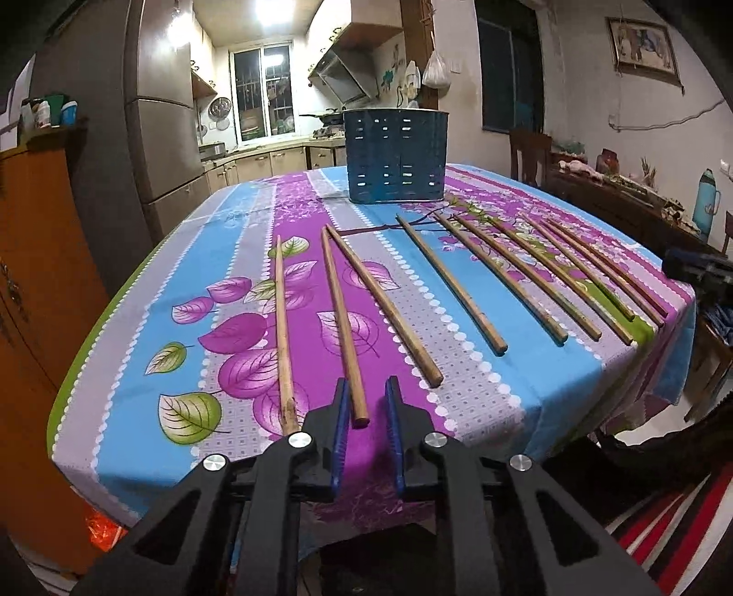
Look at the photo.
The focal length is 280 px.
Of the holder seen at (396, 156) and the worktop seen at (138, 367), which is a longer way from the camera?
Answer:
the holder
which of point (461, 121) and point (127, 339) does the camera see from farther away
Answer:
point (461, 121)
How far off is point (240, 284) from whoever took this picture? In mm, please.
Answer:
223 millimeters
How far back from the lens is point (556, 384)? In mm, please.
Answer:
127 millimeters
